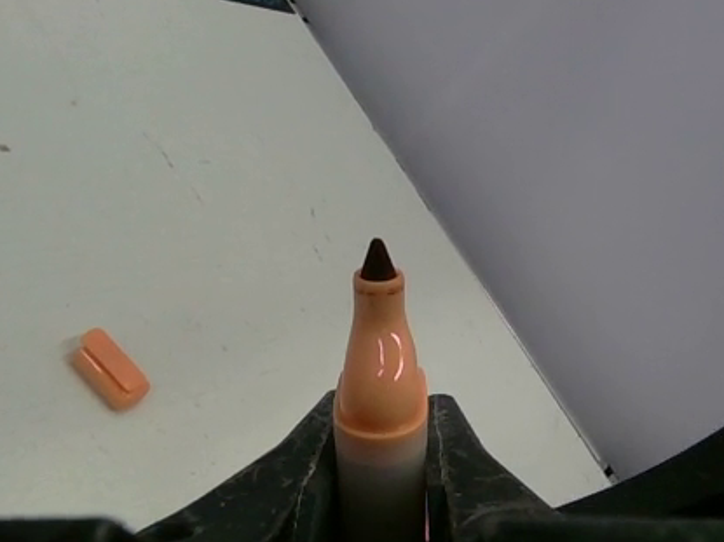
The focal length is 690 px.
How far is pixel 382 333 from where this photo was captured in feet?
0.35

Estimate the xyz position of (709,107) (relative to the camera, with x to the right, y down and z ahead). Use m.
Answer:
(0.307, -0.145, 0.593)

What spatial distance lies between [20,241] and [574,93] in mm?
500

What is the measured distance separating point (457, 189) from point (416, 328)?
226 mm

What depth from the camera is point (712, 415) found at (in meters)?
0.62

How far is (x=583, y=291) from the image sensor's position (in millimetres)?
686

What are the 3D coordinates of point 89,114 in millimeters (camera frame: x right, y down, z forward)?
(-189, -108, 504)

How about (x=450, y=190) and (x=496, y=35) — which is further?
(x=450, y=190)

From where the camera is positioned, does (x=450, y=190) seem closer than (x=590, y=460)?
No

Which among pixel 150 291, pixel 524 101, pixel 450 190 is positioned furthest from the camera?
pixel 450 190

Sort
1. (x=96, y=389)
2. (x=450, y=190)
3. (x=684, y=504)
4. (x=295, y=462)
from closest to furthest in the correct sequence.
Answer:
(x=295, y=462)
(x=684, y=504)
(x=96, y=389)
(x=450, y=190)

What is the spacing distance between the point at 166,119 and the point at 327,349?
217mm

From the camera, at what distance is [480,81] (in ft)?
2.37

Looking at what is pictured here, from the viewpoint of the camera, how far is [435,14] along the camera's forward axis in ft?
2.44

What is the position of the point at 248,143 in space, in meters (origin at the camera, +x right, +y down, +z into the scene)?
(-0.094, -0.106, 0.595)

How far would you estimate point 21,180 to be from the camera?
17.20 inches

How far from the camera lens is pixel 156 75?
57.4 centimetres

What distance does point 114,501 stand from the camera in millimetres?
353

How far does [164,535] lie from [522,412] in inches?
22.67

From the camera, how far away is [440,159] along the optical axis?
0.77m

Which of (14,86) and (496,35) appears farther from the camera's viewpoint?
(496,35)

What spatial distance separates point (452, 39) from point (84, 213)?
0.45 m
